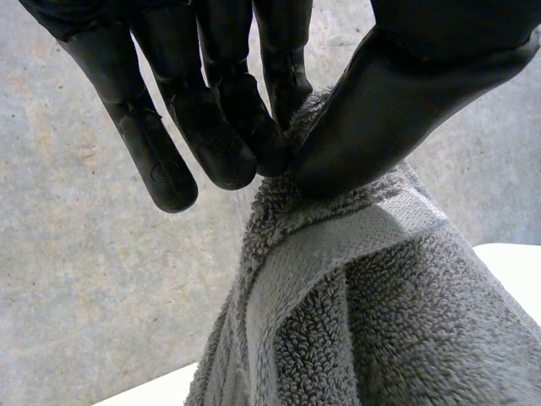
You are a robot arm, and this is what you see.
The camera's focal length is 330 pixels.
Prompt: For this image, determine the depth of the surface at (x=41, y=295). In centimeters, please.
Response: Its depth is about 52.3 cm.

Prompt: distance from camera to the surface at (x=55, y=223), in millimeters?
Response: Around 533 mm.

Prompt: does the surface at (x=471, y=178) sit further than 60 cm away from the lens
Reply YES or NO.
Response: YES

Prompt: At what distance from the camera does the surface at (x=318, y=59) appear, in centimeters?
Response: About 72.9 cm.

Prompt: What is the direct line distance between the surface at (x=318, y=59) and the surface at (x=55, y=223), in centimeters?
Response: The distance is about 60.6 cm.

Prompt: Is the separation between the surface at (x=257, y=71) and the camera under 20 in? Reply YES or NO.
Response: NO

